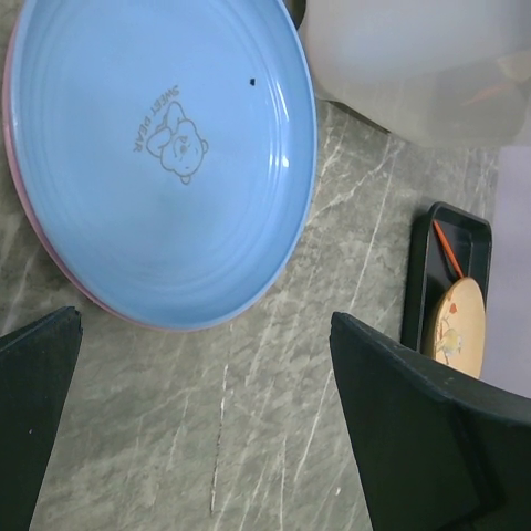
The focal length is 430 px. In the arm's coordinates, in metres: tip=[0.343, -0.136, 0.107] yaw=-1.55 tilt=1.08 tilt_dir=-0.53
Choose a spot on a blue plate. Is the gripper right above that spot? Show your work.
Blue plate: at (163, 124)
Going straight down, the gripper lands at: (113, 303)
Error right in the image: about 0.038 m
Error up in the image: about 0.090 m
Image right, in the arm's axes = (cos(yaw), sin(yaw)) = (cos(-1.55), sin(-1.55)) = (0.021, -1.000)
Image up, in the arm's axes = (-sin(yaw), cos(yaw)) = (1.000, 0.021)
Move = error right * image right + error up * image up = 0.038 * (0.021, -1.000) + 0.090 * (1.000, 0.021) = (0.091, -0.036) m
New position = tip + move = (0.343, -0.136) + (0.091, -0.036) = (0.434, -0.172) m
Length of the move = sqrt(0.091^2 + (-0.036)^2) = 0.098 m
Lined up (within 0.02 m)? 0.098 >= 0.02, so no
